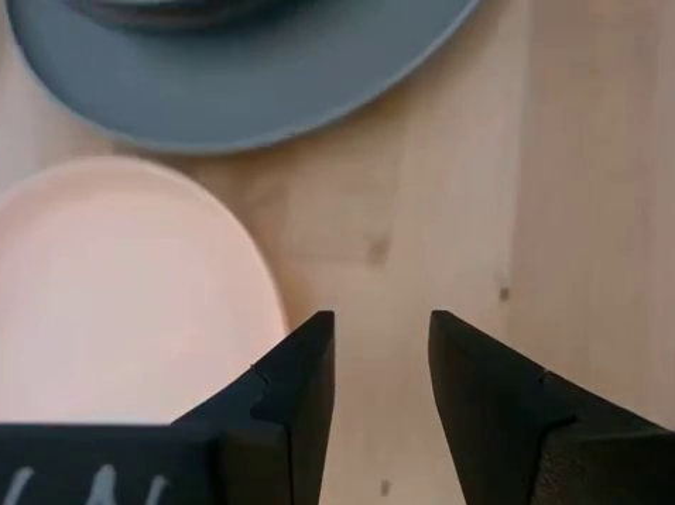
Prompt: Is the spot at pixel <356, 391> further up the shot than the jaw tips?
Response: no

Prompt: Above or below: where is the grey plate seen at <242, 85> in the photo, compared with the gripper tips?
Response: above

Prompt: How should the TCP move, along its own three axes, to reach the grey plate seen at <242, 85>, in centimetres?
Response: 5.6 cm left, 5.9 cm up and 12.1 cm forward

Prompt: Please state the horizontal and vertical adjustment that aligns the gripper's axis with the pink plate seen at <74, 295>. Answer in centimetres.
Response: 13.8 cm left and 3.5 cm down

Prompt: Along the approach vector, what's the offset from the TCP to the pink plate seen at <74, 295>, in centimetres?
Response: 9.9 cm

